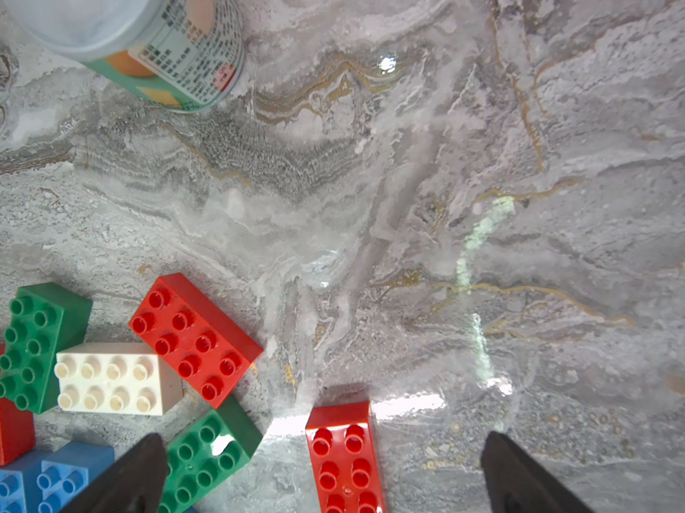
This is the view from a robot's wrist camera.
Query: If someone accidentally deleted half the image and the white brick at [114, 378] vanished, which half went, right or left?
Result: Left.
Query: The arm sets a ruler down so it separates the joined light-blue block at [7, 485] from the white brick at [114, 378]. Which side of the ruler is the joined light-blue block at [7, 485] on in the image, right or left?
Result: Left.
